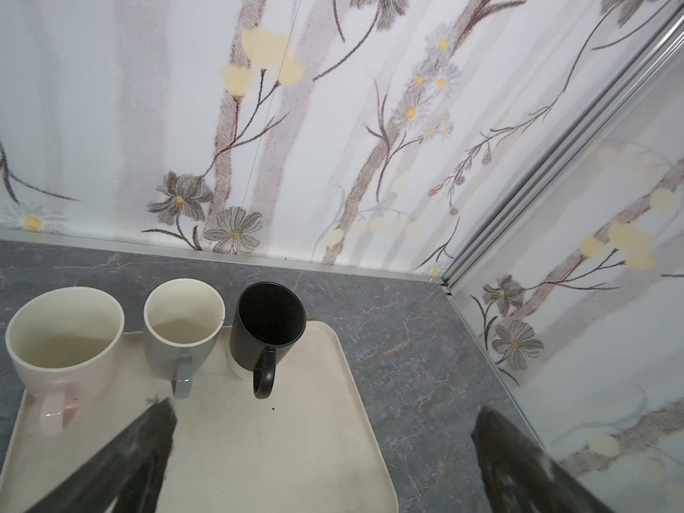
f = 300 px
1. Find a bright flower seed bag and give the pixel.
No bright flower seed bag in view, so I can't say.
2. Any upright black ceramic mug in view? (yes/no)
Yes.
